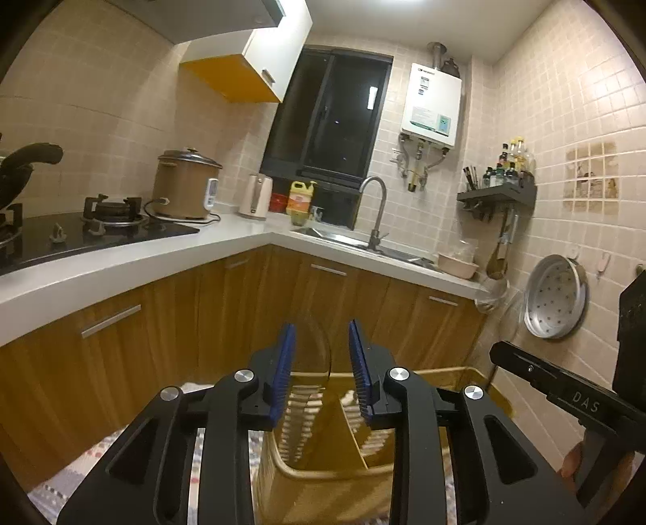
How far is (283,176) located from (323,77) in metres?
0.840

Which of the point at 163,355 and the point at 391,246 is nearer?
the point at 163,355

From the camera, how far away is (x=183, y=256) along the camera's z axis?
47.2 centimetres

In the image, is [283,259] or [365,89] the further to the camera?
[365,89]

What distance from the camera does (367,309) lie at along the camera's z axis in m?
1.022

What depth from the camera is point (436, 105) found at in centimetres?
118.1

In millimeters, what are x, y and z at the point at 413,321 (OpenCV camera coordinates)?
(393, 233, 1008)

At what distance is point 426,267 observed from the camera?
1.187 m

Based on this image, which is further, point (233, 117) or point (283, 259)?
point (233, 117)

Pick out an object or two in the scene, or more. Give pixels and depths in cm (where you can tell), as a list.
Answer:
- steamer tray [555, 297]
- gas stove [109, 210]
- L-shaped white counter [242, 238]: 74.5 cm

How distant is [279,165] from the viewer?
5.243 ft

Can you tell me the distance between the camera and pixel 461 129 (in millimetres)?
1240

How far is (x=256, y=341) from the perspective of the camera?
1127mm

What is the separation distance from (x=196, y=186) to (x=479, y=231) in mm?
1409

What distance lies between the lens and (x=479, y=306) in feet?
2.901

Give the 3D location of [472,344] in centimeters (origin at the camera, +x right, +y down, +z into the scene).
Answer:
(71.8, 37.0, 99.8)

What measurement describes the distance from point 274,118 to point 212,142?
55.6 cm

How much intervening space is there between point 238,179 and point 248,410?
1.475 m
